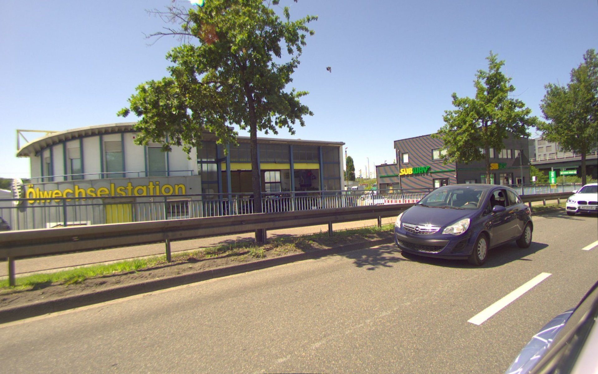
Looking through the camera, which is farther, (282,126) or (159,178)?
(159,178)

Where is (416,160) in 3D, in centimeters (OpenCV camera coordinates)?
(1402, -249, 3564)

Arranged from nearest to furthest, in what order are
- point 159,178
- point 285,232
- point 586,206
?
point 285,232
point 586,206
point 159,178

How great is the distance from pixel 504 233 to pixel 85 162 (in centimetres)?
1996

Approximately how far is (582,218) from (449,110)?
6.75 metres

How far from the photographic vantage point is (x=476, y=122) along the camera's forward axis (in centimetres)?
1392

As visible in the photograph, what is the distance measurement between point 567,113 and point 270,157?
1972cm

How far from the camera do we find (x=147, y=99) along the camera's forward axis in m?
6.01

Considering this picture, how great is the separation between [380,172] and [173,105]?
3475 cm

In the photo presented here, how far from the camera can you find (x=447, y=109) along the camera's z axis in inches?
593

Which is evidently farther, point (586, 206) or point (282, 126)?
point (586, 206)

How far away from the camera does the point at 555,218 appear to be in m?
12.3

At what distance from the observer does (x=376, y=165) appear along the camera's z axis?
1565 inches

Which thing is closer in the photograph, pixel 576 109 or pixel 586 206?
pixel 586 206

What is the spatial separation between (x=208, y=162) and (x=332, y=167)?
12.4 metres

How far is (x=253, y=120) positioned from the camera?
8.45m

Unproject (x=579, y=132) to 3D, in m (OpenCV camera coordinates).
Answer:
(18.86, -3.23, 20.47)

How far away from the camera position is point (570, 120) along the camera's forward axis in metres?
19.3

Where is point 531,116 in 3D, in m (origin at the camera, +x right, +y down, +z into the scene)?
(10.73, -2.95, 14.06)

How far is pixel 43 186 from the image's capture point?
16722 mm

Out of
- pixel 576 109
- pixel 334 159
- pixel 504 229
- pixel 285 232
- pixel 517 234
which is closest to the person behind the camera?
pixel 504 229

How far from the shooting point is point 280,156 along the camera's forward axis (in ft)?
81.1

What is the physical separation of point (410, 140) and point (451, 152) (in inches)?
860
